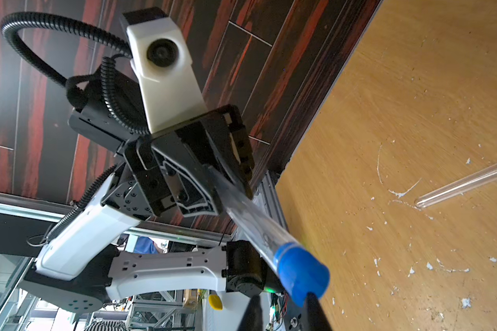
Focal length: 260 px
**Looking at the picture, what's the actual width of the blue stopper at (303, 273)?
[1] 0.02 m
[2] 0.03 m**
1

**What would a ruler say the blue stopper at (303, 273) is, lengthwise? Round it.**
0.03 m

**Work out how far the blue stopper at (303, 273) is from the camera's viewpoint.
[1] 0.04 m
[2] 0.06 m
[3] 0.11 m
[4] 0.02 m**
3

